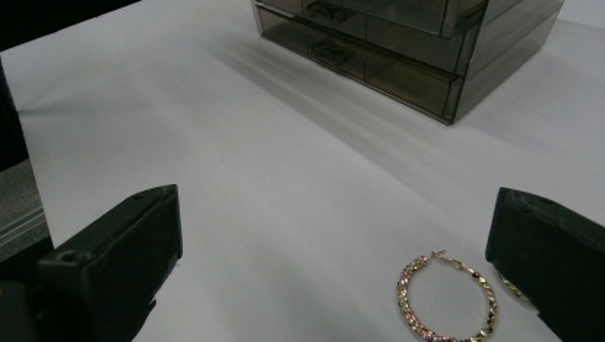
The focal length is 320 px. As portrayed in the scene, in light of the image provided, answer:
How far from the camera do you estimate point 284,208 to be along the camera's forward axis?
0.20 meters

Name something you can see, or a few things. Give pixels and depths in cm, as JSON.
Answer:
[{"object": "box", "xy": [430, 40], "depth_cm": 19.6}]

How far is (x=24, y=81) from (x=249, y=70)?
0.910 feet

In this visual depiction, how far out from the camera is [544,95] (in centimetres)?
22.9

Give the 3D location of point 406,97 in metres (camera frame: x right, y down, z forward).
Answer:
(0.078, -0.055, 0.236)

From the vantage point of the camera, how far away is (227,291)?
0.548 ft

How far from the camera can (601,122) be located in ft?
0.68

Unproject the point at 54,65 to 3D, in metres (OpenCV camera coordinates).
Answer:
(-0.303, -0.130, 0.384)

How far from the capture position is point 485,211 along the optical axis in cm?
17.5

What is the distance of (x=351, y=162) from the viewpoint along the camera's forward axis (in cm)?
21.3

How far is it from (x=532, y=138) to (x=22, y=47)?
0.60 m

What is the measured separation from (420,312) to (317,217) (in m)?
0.07

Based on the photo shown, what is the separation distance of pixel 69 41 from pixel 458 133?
19.57 inches

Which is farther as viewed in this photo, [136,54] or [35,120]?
[136,54]

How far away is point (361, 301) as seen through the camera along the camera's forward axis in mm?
153

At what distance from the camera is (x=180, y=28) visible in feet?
1.31

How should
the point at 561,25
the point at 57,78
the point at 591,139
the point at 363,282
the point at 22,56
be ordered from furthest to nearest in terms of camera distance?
the point at 22,56, the point at 57,78, the point at 561,25, the point at 591,139, the point at 363,282

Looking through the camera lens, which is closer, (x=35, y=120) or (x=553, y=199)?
(x=553, y=199)
